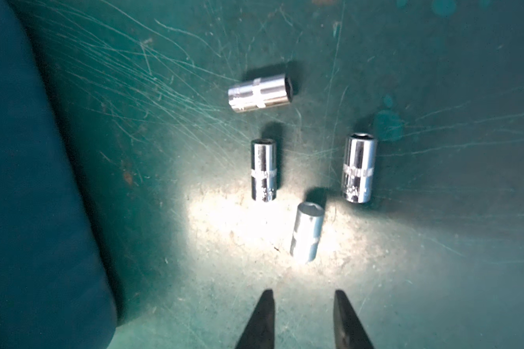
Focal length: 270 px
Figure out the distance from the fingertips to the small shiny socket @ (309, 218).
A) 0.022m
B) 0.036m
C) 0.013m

B

